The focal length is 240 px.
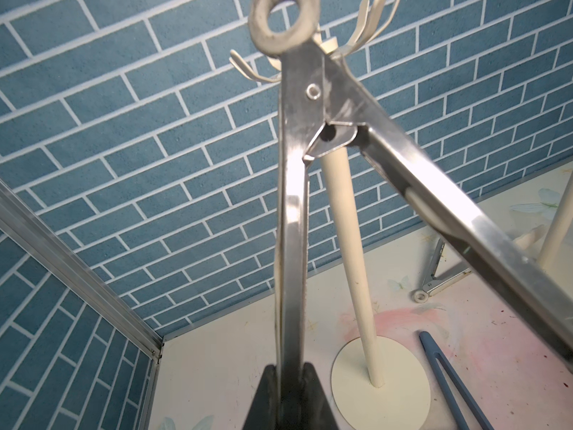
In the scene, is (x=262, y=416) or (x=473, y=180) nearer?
(x=262, y=416)

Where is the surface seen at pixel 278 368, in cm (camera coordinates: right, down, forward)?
(-0.3, 4.8, 7.8)

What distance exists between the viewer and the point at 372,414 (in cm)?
32.1

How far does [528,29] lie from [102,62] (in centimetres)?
73.5

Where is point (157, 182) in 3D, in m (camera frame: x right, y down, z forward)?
(-0.234, -0.053, 0.441)

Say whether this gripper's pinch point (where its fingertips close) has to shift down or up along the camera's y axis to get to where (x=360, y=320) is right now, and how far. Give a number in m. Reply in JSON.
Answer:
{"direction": "down", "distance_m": 0.046}

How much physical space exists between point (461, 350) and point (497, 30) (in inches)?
21.01

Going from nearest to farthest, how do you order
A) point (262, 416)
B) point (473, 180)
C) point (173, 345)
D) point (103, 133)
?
1. point (262, 416)
2. point (103, 133)
3. point (173, 345)
4. point (473, 180)

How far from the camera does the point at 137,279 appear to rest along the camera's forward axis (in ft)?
1.684

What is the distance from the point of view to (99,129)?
0.387m

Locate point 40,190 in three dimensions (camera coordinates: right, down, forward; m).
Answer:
(-0.403, -0.038, 0.401)

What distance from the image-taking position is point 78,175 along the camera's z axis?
40.5 cm

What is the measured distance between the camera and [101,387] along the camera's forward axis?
429mm

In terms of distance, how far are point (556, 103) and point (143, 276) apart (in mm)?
997

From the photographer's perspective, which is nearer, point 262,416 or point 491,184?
point 262,416

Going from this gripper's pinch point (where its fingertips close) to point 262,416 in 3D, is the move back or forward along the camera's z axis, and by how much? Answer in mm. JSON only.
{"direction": "back", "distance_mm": 28}

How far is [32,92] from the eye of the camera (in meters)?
0.351

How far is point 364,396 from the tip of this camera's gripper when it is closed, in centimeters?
33.8

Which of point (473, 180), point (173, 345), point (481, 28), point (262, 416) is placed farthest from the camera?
point (473, 180)

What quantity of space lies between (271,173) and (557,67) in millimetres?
638

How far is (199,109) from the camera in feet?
1.339

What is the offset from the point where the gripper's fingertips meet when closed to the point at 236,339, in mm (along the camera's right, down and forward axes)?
(-109, 198, 417)

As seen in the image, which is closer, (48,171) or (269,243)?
(48,171)

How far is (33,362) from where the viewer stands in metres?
0.352

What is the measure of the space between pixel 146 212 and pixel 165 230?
0.159ft

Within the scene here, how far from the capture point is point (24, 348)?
1.147 feet

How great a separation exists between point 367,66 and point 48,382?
0.707 metres
